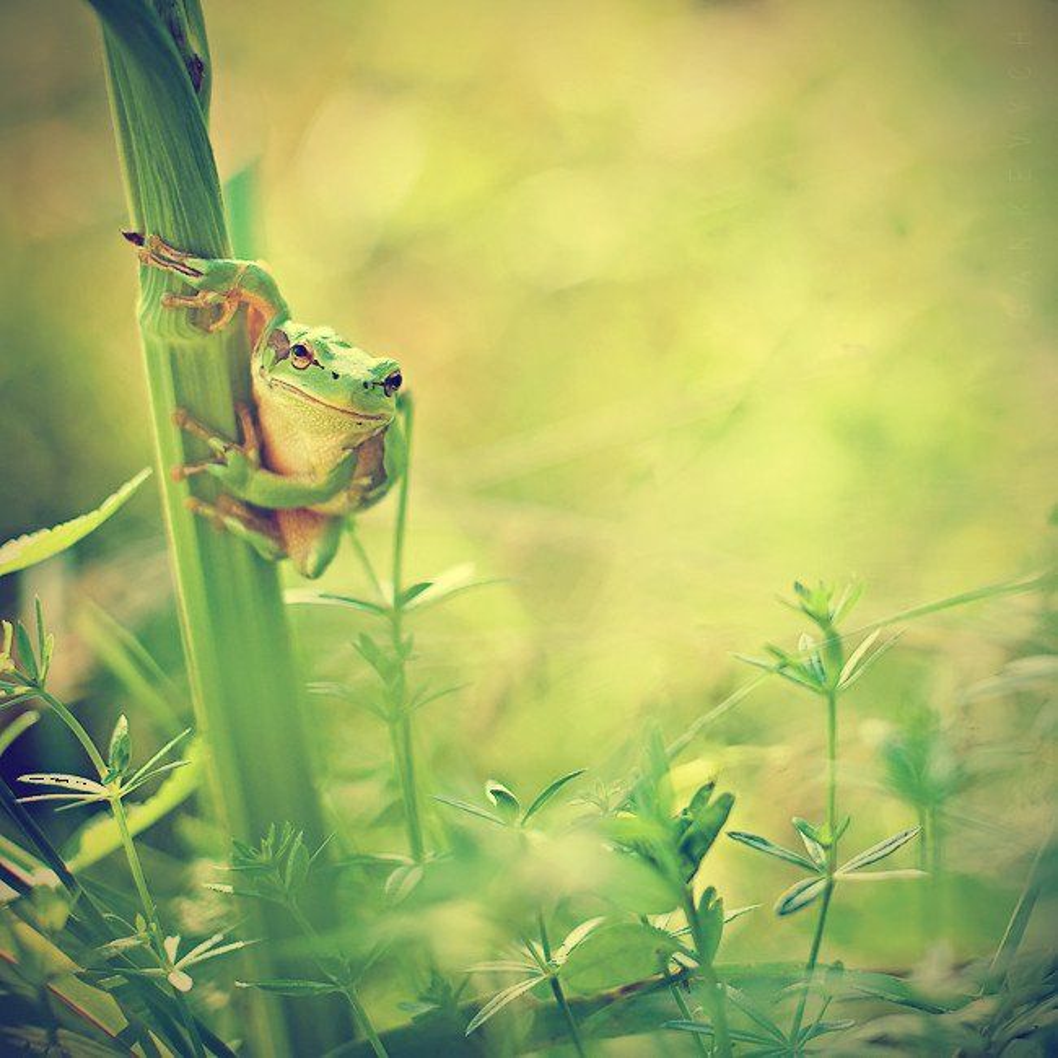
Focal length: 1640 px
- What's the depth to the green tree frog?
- The green tree frog sits about 19.9 cm away.
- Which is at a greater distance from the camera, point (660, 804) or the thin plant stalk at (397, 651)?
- The thin plant stalk at (397, 651), it's more distant.
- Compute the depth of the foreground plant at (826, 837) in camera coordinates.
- Around 17.8 cm.
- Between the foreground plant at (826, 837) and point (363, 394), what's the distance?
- roughly 7.6 cm
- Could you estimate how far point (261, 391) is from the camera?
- Looks like 19.8 cm.
